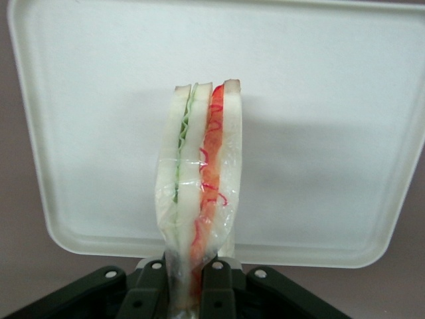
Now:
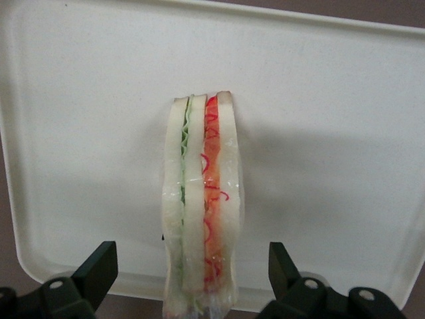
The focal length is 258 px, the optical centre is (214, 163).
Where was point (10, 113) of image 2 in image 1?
[34, 102]
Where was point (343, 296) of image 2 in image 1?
on the gripper
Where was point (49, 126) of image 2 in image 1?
[68, 111]
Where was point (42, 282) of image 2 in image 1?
[71, 250]
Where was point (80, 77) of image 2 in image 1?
[93, 65]
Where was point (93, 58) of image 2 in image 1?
[104, 47]
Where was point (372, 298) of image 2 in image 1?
on the gripper
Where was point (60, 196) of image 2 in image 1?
[81, 173]
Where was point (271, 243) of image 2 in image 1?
on the gripper
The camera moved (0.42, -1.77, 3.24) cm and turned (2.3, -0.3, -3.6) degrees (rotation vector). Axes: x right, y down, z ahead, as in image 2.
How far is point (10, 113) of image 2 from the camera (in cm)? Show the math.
Same point in image 1: (34, 102)
Lens distortion: small
Corrected for the turn = (34, 102) rotated by (-2.3, 0.3, 3.6) degrees = (41, 102)
Disparity in x = 41 - 10 = 31 px
Pixels from centre = 41 - 214 = -173 px
Depth = (focal length × move right - pixels from centre × move ahead) / disparity = (258 × 0.42 - (-173) × 3.24) / 31 = (108.36 - (-560.52)) / 31 = 668.88 / 31 = 21.6 cm
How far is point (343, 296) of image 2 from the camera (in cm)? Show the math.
Same point in image 1: it moves with the camera, so can't triangulate
Estimated depth ≈ 10.3 cm
